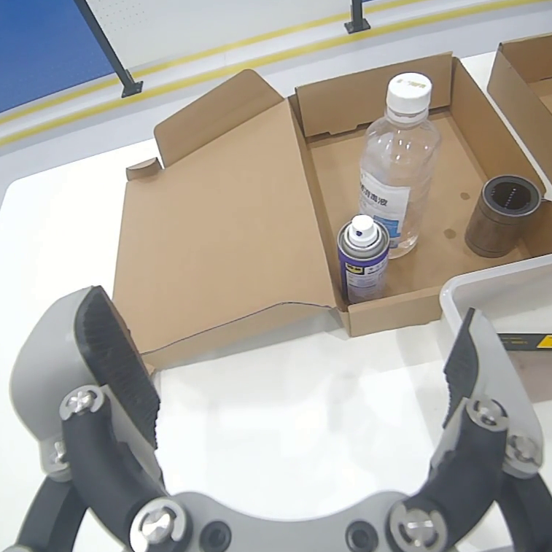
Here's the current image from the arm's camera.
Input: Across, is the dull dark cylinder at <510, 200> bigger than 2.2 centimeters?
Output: Yep
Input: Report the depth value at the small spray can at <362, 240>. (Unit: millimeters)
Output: About 282 millimeters.
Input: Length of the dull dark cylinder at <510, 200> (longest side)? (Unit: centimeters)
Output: I'd say 8.3 centimeters.
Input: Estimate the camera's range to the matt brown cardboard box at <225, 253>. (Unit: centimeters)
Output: Estimated at 38.3 centimeters.
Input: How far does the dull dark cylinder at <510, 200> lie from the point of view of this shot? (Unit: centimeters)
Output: Its depth is about 33.3 centimeters.
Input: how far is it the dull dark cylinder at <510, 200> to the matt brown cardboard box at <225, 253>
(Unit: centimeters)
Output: approx 29.3 centimeters
